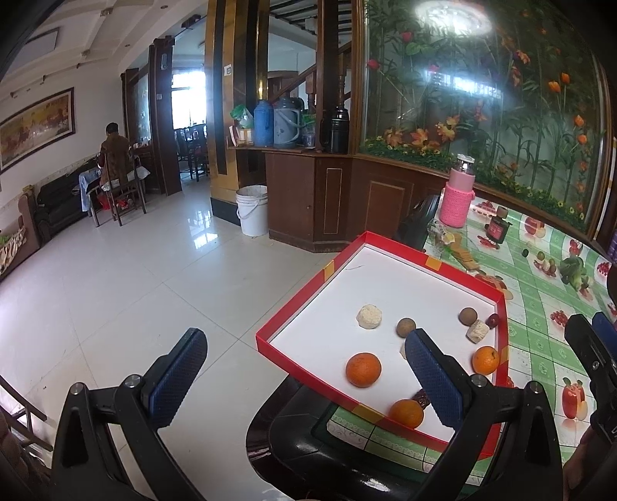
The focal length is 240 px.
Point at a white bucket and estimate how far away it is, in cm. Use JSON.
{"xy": [253, 210], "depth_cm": 184.7}
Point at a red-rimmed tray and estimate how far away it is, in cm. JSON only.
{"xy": [297, 308], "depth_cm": 26.5}
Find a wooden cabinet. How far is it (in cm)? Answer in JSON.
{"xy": [309, 200], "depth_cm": 156.3}
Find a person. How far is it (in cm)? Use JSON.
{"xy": [114, 158], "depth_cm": 184.1}
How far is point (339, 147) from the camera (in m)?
1.381
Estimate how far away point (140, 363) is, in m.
0.921
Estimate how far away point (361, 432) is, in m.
0.168
